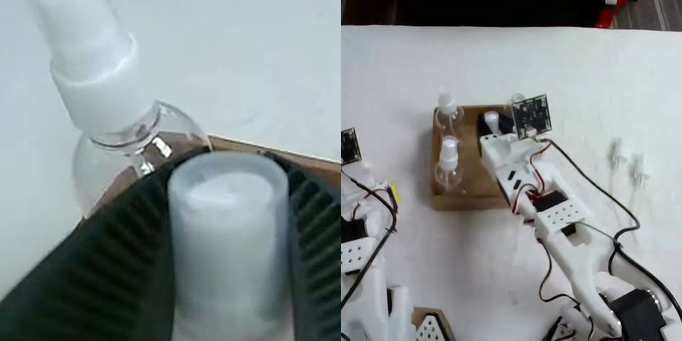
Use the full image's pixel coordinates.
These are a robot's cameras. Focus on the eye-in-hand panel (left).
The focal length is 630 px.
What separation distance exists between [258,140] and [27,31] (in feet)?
0.605

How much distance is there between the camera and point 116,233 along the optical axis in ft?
0.366

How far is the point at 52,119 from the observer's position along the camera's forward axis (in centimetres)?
34.9

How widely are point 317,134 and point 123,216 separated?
201 millimetres

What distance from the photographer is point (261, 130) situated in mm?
310

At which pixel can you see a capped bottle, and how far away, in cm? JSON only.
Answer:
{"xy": [102, 97], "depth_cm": 16.3}

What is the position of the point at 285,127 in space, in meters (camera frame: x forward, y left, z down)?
(0.308, -0.056, -0.021)

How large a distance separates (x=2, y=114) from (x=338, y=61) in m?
0.183

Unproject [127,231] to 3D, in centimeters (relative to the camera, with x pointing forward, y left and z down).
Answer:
(11.2, 0.7, 1.0)

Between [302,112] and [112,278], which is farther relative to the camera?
[302,112]

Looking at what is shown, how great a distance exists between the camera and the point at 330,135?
29.7 cm

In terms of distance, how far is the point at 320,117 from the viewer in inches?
12.09

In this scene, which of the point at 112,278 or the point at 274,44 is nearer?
the point at 112,278

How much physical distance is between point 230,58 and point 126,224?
254 mm

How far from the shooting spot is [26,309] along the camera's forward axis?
97 mm

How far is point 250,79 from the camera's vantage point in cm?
33.8

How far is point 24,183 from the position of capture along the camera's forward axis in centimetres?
31.9
